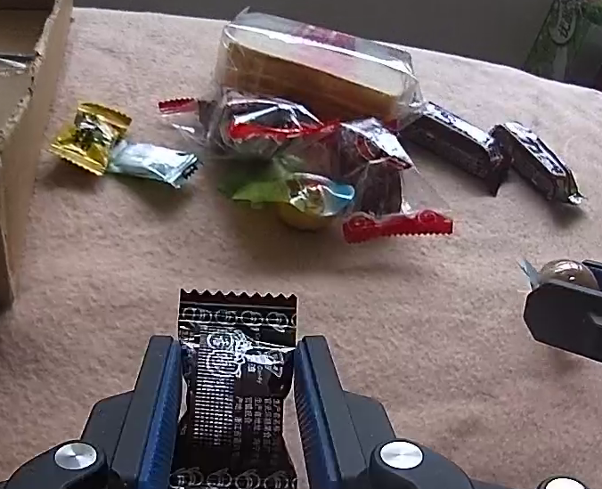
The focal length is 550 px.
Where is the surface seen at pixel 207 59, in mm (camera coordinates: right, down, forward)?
(-59, -118, 331)

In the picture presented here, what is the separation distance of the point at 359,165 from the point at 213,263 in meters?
0.084

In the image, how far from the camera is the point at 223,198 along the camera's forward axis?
0.244 meters

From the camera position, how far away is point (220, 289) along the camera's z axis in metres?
0.206

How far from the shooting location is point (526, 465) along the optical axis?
0.605 feet

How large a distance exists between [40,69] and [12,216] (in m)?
0.054

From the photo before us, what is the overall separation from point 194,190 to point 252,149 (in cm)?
3.2

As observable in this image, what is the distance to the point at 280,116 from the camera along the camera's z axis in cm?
23.9

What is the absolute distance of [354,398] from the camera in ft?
0.327

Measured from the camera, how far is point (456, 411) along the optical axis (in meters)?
0.194

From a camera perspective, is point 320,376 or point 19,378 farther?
point 19,378

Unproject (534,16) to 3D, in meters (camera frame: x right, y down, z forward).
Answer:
(0.480, -0.443, 0.959)

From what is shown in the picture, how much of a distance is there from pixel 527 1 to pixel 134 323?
1.028 meters

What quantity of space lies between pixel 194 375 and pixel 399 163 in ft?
0.514

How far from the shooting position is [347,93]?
287mm

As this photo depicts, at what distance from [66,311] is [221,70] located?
0.174 meters

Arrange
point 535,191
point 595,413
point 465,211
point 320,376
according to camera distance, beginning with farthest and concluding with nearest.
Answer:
point 535,191 → point 465,211 → point 595,413 → point 320,376

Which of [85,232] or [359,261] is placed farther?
[359,261]

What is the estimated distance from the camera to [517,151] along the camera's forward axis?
1.096 feet

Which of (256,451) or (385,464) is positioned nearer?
(385,464)

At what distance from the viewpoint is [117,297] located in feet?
0.611

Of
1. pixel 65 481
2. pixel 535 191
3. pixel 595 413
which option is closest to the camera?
pixel 65 481

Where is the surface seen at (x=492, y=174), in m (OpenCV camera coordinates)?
(0.116, -0.041, 0.315)
